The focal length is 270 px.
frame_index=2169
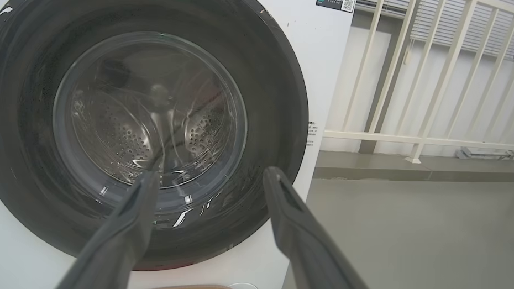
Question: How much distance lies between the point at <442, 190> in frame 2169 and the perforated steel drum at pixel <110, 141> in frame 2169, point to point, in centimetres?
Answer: 183.9

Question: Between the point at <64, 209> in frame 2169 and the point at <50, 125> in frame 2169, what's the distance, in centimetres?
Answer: 13.4

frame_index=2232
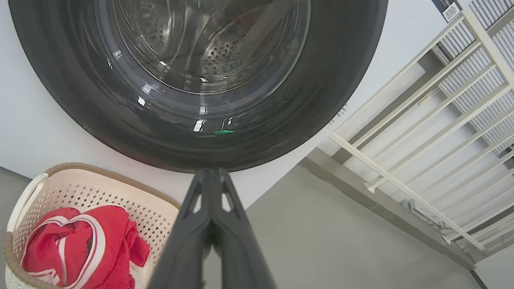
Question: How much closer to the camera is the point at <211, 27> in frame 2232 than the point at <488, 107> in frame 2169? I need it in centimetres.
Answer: 156.6

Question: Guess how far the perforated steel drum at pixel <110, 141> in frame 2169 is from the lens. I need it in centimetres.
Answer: 44.1

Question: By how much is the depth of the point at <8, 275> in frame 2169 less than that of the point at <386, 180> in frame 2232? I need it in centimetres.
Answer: 155.4

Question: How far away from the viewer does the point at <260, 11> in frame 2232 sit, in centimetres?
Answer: 41.0

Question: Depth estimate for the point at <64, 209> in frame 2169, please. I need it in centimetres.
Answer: 38.6

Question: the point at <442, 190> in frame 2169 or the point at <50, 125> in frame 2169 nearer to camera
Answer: point at <50, 125> in frame 2169

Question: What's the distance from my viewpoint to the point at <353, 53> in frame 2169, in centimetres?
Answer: 161.4

